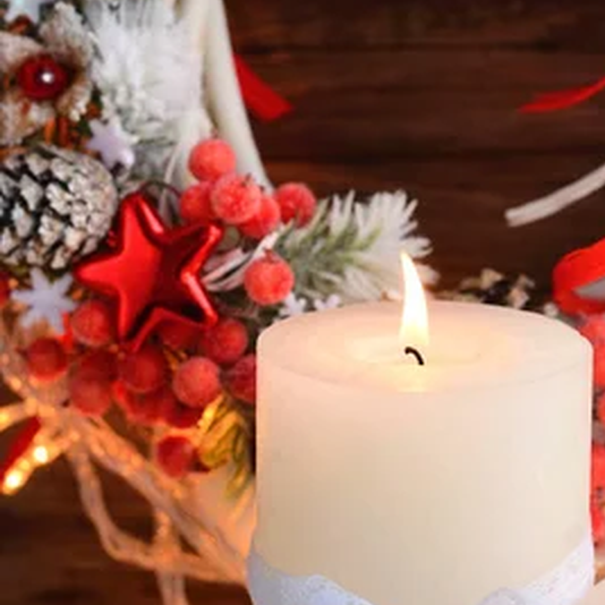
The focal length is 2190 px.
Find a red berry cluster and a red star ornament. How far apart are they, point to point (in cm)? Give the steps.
Red berry cluster: pixel (175, 343), depth ≈ 57.4 cm
Red star ornament: pixel (152, 273), depth ≈ 57.3 cm
Gap across the image ≈ 1.9 cm
Depth gap = 57.4 - 57.3 = 0.1 cm
Distance = √(gap across the image² + depth gap²) = √(1.9² + 0.1²) = 1.9 cm
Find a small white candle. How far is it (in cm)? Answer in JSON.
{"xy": [424, 463], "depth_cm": 47.4}
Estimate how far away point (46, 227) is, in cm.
56.9
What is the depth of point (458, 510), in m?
0.476
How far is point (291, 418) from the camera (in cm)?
48.3
